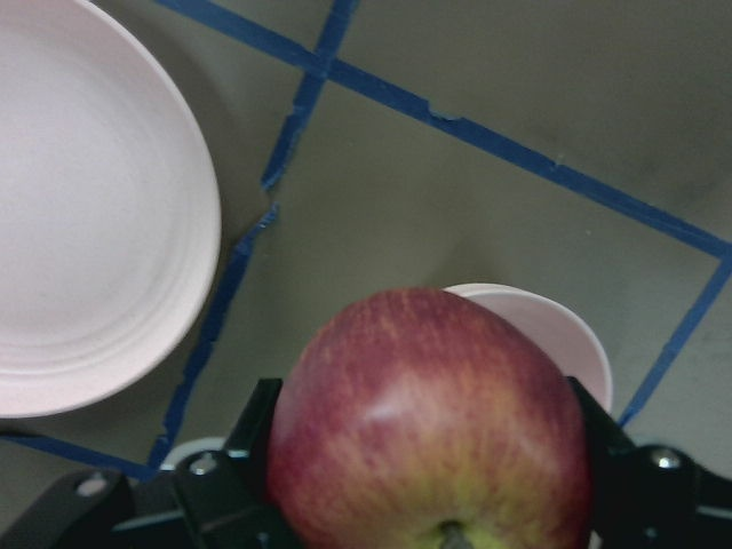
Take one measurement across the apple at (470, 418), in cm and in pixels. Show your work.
True size ≈ 7.0 cm
Endpoints: (273, 418), (582, 418)
Size in the image = 582 - 273 = 309 px
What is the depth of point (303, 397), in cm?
12.0
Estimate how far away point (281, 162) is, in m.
0.255
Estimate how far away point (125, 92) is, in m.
0.230
